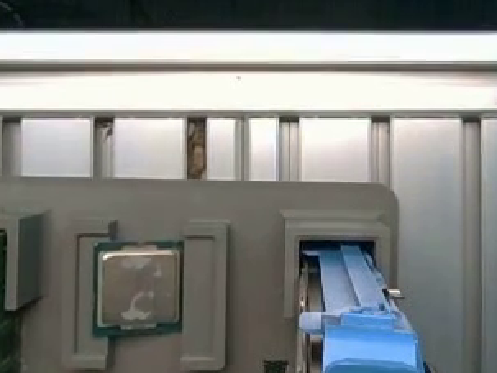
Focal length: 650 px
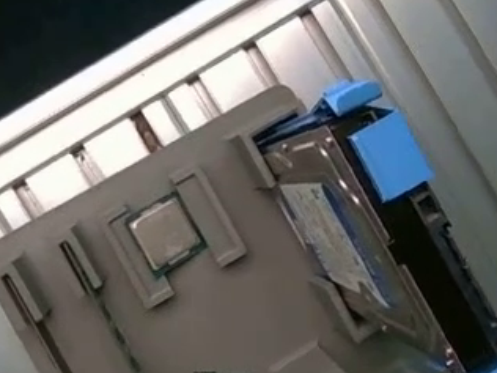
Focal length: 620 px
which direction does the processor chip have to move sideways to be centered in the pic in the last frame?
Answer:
right
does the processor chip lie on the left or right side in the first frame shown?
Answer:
left
